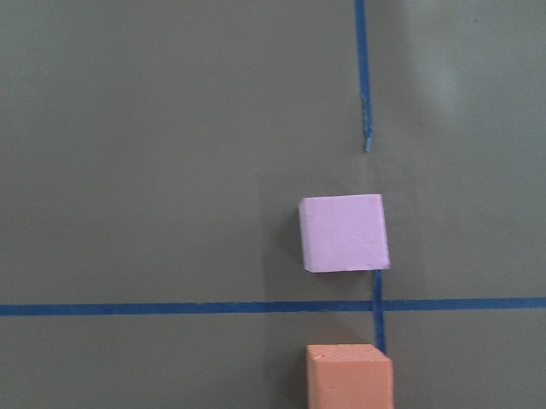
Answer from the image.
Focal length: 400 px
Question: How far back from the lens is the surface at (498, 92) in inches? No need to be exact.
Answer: 16 inches

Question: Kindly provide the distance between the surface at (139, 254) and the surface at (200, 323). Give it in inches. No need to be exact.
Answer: 3 inches

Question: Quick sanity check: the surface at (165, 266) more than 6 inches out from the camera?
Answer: yes

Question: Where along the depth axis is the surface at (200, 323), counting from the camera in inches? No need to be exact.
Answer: 14 inches

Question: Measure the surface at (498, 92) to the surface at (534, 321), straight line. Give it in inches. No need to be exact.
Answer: 9 inches

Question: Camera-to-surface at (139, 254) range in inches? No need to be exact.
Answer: 15 inches

